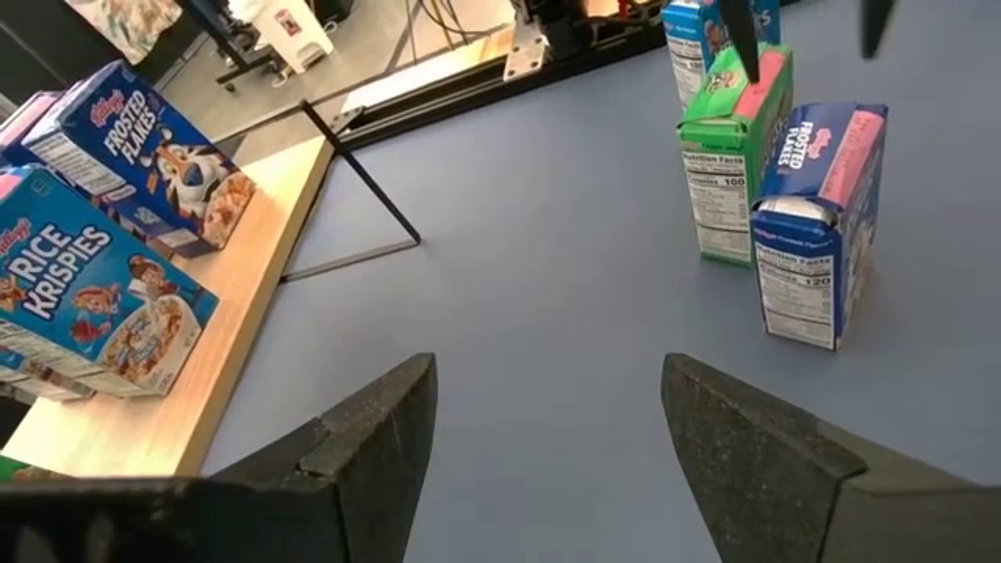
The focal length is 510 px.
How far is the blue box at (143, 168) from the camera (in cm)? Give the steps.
Physical size ≈ 7.8 cm
Edges: (111, 206), (185, 119)
Size in pixels = √((185 − 111)² + (206 − 119)²) = 114 px
Depth = focal length × physical size / size in pixels = 510 × 7.8 / 114 = 34.9 cm
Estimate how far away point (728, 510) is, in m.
0.081
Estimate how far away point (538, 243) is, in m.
0.451
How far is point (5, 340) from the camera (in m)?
0.253
